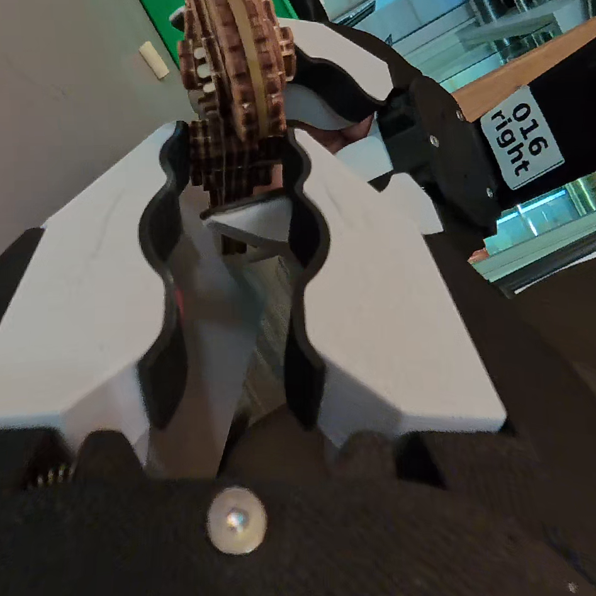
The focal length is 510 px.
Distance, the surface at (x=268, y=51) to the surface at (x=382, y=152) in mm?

119

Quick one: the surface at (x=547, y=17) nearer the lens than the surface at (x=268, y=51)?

no

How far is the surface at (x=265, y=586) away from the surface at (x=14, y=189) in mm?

151

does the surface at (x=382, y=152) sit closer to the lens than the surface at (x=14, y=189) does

no

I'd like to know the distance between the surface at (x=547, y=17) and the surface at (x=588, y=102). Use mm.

4384

